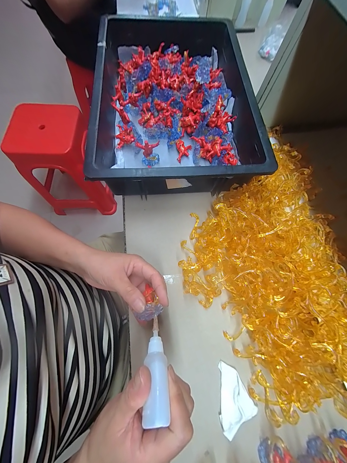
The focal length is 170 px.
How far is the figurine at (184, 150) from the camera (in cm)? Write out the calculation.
Endpoints: (178, 139), (180, 162)
Real span: about 5.3 cm
Apparent span = sqrt((180 - 178)^2 + (162 - 139)^2) = 23 px
Depth = focal length * real span / apparent span = 170 * 5.3 / 23 = 39.2 cm
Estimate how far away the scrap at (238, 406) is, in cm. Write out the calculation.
Endpoints: (229, 365), (230, 441)
Real span: about 11.3 cm
Apparent span = sqrt((230 - 229)^2 + (441 - 365)^2) = 76 px
Depth = focal length * real span / apparent span = 170 * 11.3 / 76 = 25.3 cm
